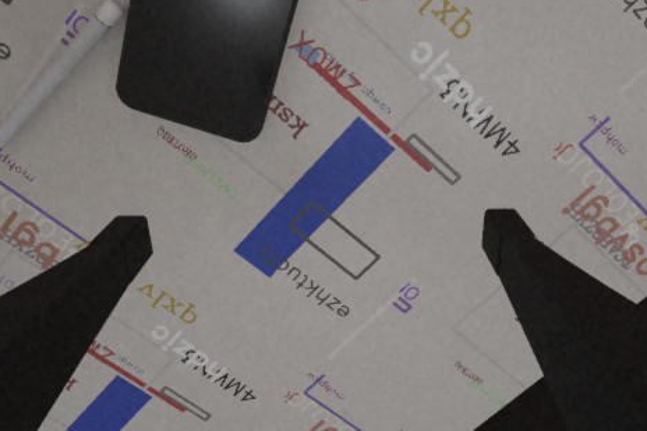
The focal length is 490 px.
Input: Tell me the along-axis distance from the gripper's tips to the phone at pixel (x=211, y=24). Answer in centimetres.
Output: around 12 cm
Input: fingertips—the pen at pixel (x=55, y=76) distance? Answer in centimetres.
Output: around 18 cm
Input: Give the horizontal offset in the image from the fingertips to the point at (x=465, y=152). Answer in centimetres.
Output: right by 7 cm
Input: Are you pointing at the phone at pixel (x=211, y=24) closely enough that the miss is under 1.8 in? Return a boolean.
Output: false
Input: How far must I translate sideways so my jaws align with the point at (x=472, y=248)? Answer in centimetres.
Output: right by 8 cm
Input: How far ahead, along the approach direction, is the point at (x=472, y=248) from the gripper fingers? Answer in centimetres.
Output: around 13 cm
